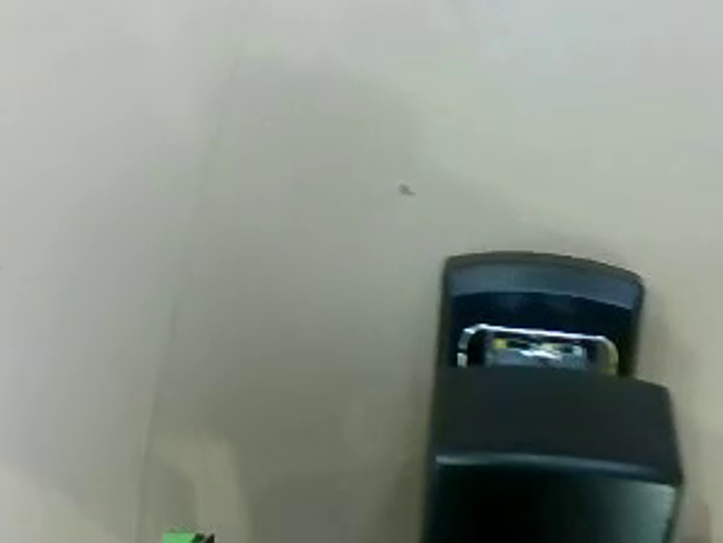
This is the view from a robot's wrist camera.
1. How far off is the stapler at (536, 539) from whoever took this picture in cm? No need to be exact. Digits only.
10
2. Pixel (398, 32) is how far from the camera in cm? No need to be exact. Digits only.
13
3. Compare the depth of pixel (604, 10) and pixel (54, 490); which is closer to the camera?
pixel (604, 10)
4. When you look at this picture and think about how far things are from the camera, which would you say is nearer, pixel (619, 86) or pixel (171, 420)?
pixel (619, 86)
5. More than 30 centimetres between the camera and pixel (558, 181)?
no
6. Distance from the stapler at (536, 539) to pixel (604, 10) in cm? No need to be exact. Digits only.
8
7. How far does pixel (251, 108) lie from the point of view of this shot in cm? No need to be exact. Digits only.
14
